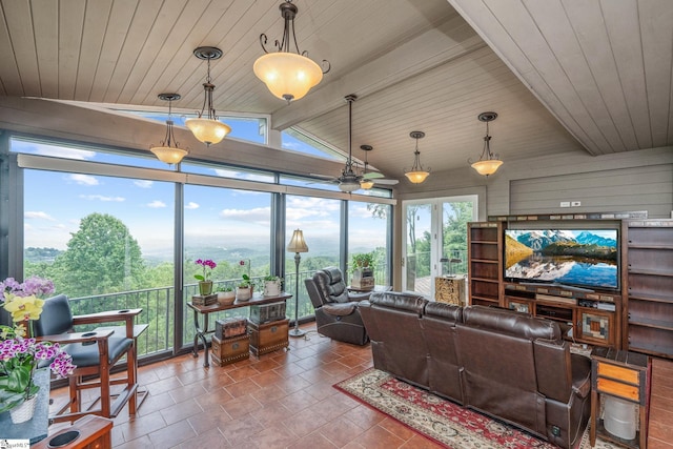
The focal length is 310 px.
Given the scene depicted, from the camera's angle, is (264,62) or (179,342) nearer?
(264,62)

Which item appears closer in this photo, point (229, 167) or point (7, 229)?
point (7, 229)

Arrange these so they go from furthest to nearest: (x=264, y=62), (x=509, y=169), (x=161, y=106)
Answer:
(x=509, y=169) > (x=161, y=106) > (x=264, y=62)

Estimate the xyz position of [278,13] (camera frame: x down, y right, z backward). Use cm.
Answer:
(-152, -42, -226)

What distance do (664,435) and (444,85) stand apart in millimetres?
3786

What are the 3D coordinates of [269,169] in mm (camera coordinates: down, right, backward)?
(-869, -1061, -4988)

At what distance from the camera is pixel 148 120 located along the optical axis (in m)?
3.90

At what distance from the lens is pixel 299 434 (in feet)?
8.18

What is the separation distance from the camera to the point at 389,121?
4.80 meters

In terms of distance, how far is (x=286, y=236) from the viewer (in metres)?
5.18

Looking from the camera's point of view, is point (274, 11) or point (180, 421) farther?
point (180, 421)

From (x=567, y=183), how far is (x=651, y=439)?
3.63 meters

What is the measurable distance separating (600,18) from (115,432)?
434 cm

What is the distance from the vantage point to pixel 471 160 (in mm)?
5551

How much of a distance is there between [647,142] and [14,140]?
7.24 meters

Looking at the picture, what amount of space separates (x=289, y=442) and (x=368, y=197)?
4721 millimetres

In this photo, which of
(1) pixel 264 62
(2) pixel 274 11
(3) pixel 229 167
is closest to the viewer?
(1) pixel 264 62

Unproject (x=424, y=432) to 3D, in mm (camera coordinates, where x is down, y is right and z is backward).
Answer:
(1642, 692, -2477)

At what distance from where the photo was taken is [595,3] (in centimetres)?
159

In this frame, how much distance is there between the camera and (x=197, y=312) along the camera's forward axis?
157 inches

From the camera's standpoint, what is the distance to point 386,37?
2.87m

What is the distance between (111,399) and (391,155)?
17.5 feet

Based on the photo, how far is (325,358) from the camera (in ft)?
13.2
